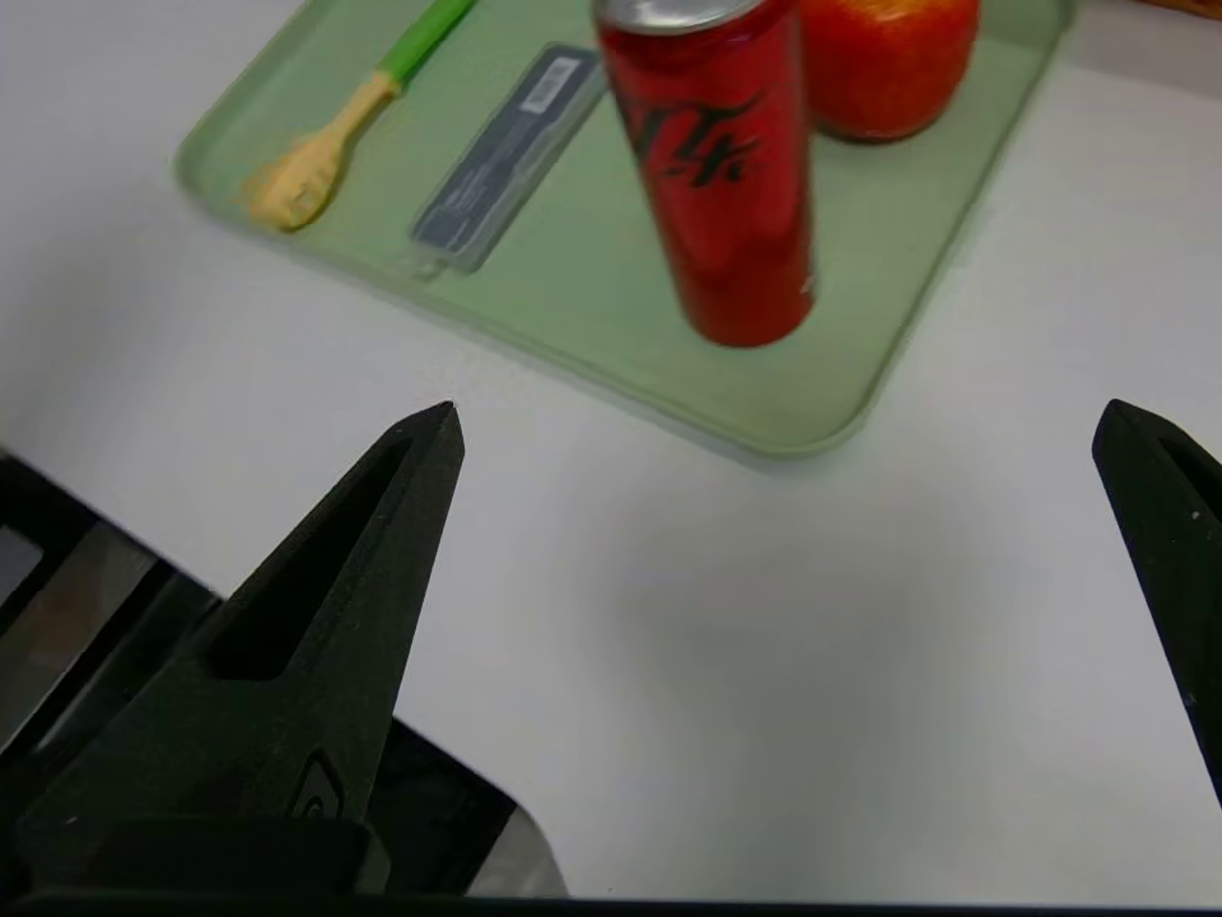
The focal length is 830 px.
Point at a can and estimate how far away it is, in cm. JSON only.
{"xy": [700, 55], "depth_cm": 19.6}
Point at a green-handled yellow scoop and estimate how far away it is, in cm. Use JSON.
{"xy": [293, 186], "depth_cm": 38.7}
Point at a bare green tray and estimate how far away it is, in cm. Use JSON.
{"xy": [570, 294], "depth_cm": 34.8}
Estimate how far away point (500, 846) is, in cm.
27.7
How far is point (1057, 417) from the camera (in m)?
0.29
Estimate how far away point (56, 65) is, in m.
0.48
